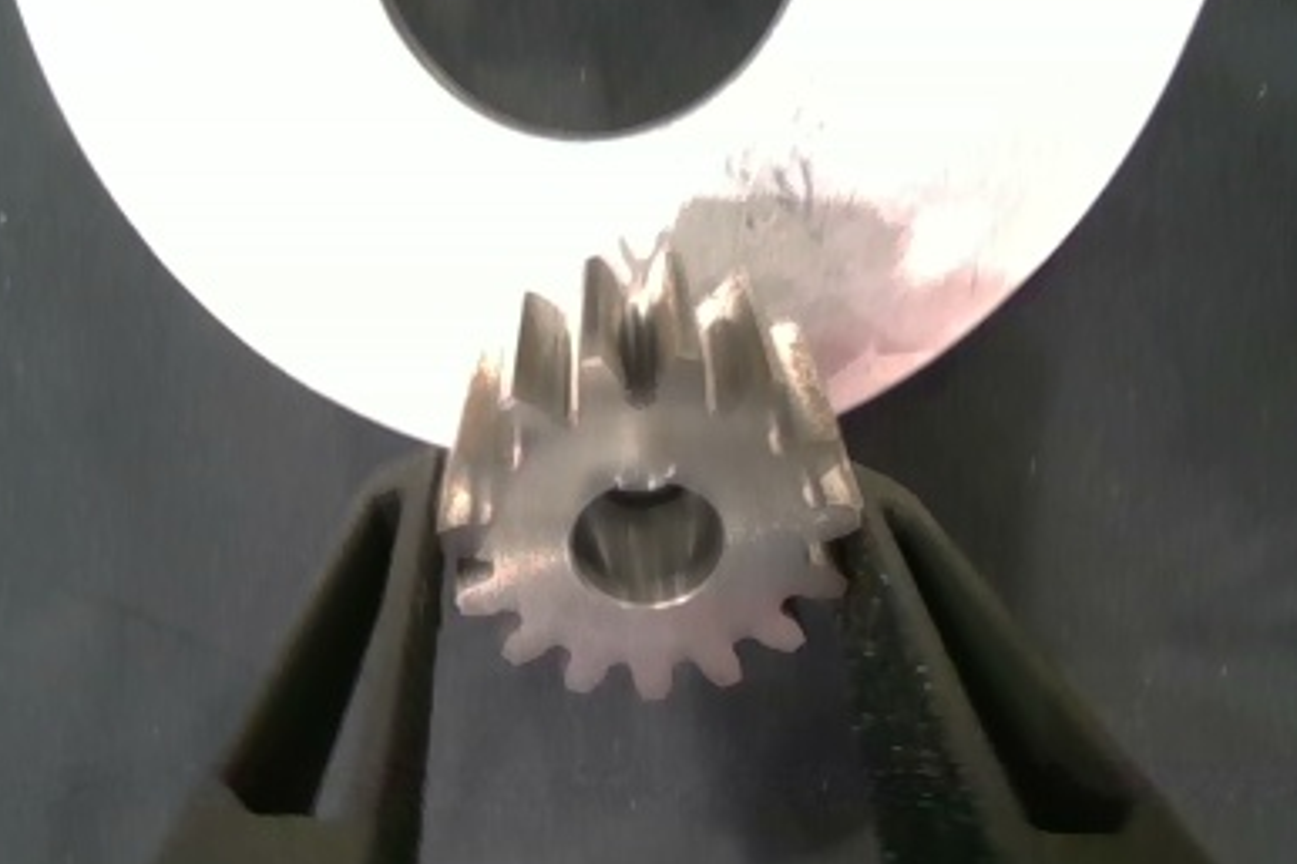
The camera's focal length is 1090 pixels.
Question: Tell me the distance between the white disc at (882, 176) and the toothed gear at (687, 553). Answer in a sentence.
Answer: The segment joining the white disc at (882, 176) and the toothed gear at (687, 553) has a length of 5 cm.

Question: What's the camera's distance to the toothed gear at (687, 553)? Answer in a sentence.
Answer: Seen from the camera, the toothed gear at (687, 553) lies at a depth of 12 cm.

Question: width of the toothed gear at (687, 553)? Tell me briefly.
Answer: In reality, the toothed gear at (687, 553) is 4 cm wide.

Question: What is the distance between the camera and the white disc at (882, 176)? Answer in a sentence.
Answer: From where the picture was taken, the white disc at (882, 176) is about 13 cm away.

